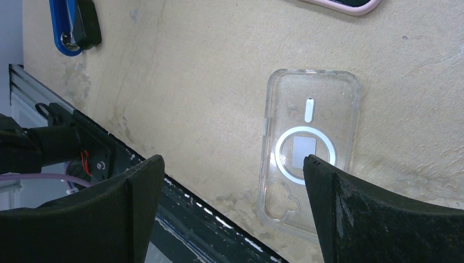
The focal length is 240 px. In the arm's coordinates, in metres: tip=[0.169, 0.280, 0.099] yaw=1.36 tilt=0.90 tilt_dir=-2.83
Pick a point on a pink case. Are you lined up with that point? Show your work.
Pink case: pixel (355, 11)
Going straight down, the gripper lands at: (285, 139)
Gap right in the picture ≈ 0.055 m
Gap up in the picture ≈ 0.101 m
Picture right, in the arm's axes = (cos(yaw), sin(yaw)) = (cos(1.36), sin(1.36)) = (0.209, 0.978)
Picture up, in the arm's axes = (-sin(yaw), cos(yaw)) = (-0.978, 0.209)
Move = gap right × picture right + gap up × picture up = 0.055 × (0.209, 0.978) + 0.101 × (-0.978, 0.209) = (-0.087, 0.075) m
Target = tip + move = (0.169, 0.280) + (-0.087, 0.075) = (0.082, 0.355) m
Distance to move = √((-0.087)² + 0.075²) = 0.115 m
Lined up (within 0.02 m)? 0.115 ≥ 0.02, so no
